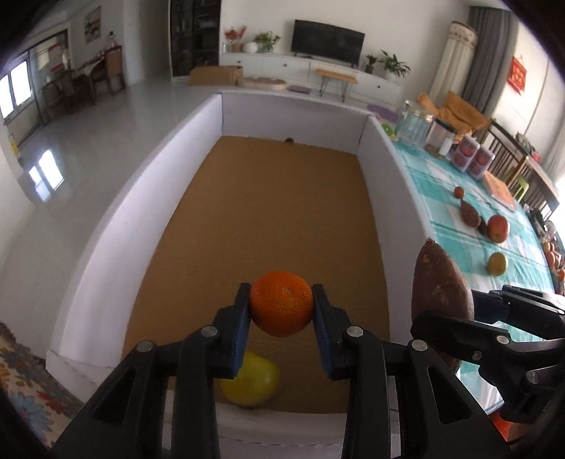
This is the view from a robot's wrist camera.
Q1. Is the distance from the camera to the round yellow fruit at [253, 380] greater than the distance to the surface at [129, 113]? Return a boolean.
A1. False

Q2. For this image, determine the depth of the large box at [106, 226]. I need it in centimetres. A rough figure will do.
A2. From where the picture was taken, the large box at [106, 226] is about 13 centimetres away.

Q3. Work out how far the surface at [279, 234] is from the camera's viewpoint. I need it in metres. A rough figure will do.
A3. The camera sees the surface at [279, 234] at a depth of 0.27 metres.

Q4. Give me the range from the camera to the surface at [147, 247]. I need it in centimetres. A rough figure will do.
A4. From the lens, the surface at [147, 247] is about 21 centimetres away.

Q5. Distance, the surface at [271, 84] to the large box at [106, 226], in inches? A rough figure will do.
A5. The distance of the surface at [271, 84] from the large box at [106, 226] is about 100 inches.

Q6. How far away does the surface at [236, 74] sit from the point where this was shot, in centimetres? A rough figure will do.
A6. The surface at [236, 74] appears at a camera distance of 205 centimetres.

